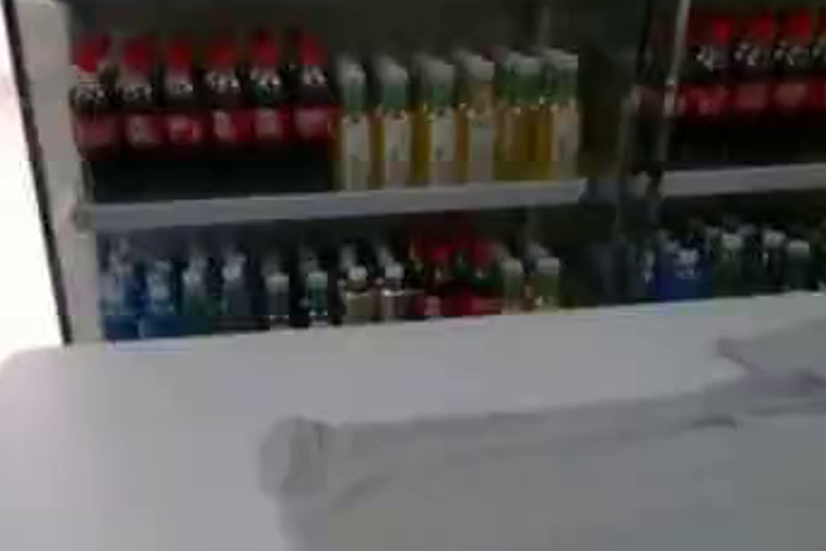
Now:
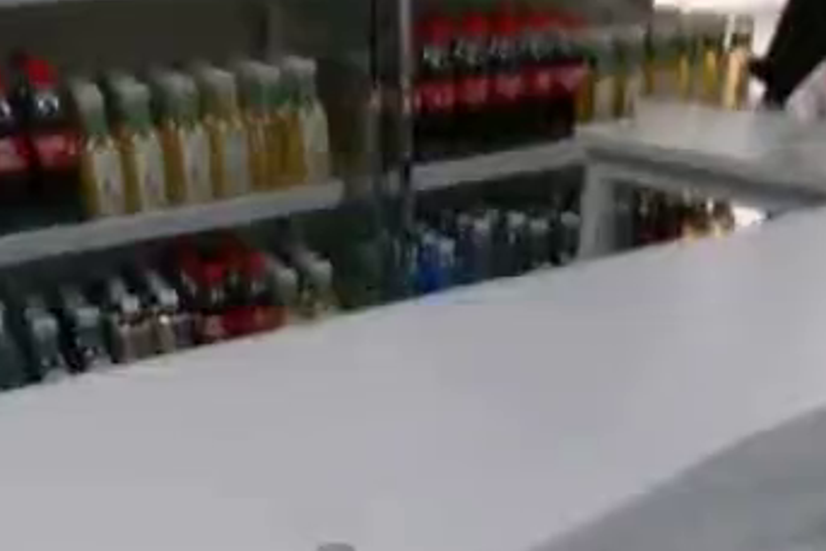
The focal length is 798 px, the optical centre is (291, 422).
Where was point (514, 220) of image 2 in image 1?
[771, 239]
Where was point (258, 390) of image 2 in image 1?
[459, 364]
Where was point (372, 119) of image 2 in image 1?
[628, 118]
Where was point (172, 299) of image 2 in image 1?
[397, 274]
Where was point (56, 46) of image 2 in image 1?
[329, 27]
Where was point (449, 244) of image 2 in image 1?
[691, 255]
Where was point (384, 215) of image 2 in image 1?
[625, 218]
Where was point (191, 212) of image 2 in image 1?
[431, 194]
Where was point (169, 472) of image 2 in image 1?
[369, 418]
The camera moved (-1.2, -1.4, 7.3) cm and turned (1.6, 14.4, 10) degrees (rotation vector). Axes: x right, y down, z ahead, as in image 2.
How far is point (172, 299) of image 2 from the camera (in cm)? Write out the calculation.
In image 1: (397, 274)
Lens distortion: small
With the camera's turn undone = (397, 274) rotated by (-1.6, -14.4, -10) degrees = (171, 298)
Parallax in x = 171 - 172 = -1 px, too small to triangulate
Estimated depth: about 137.4 cm
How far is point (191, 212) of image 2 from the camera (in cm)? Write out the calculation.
In image 1: (431, 194)
Lens distortion: small
With the camera's turn undone = (431, 194) rotated by (-1.6, -14.4, -10) degrees = (190, 216)
Parallax in y = 216 - 212 = 4 px, too small to triangulate
Estimated depth: about 132.6 cm
